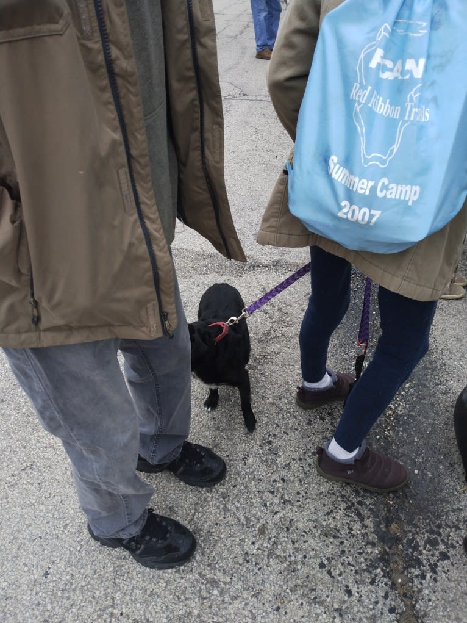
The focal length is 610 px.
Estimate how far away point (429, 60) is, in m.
1.122
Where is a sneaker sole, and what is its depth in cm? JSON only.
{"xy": [145, 561], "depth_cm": 157.7}
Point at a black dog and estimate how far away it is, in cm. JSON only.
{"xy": [222, 351], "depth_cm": 182.5}
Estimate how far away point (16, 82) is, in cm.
97.6
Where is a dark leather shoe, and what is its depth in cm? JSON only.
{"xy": [156, 542], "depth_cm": 157.7}
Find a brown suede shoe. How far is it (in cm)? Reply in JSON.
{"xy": [364, 470], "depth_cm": 170.7}
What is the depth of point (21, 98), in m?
0.988
